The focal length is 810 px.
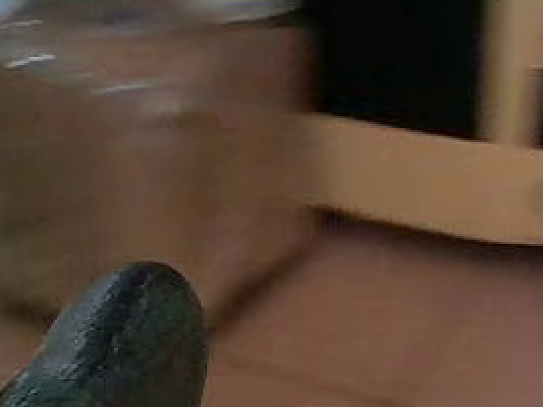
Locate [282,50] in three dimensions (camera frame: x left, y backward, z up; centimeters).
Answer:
(-0.5, -27.8, 5.1)

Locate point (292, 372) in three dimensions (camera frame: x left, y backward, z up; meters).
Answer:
(-0.008, -0.290, -0.062)

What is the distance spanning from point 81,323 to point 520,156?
0.837 ft

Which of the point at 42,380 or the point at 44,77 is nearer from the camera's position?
the point at 42,380

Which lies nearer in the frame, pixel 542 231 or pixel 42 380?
pixel 42 380

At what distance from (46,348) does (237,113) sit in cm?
19.2

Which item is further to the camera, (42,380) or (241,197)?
(241,197)

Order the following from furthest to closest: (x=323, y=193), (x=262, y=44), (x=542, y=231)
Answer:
(x=323, y=193) > (x=542, y=231) > (x=262, y=44)

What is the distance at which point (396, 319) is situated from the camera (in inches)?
12.35

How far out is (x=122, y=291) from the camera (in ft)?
0.301

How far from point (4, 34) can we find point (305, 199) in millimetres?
116

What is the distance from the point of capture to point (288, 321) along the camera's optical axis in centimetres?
31.7

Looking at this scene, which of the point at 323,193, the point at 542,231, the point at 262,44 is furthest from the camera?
the point at 323,193

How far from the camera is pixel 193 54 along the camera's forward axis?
261 mm

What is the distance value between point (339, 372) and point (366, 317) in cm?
3.5

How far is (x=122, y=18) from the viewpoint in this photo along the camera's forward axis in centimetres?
26.1

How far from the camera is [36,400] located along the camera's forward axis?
0.073 m

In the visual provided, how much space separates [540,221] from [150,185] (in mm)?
155

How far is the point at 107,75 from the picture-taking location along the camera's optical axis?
259 millimetres

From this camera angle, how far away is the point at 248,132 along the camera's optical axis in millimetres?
274

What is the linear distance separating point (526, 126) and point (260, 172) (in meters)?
0.106

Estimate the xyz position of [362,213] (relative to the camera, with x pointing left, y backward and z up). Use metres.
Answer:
(-0.041, -0.358, -0.005)

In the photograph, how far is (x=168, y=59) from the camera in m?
0.258
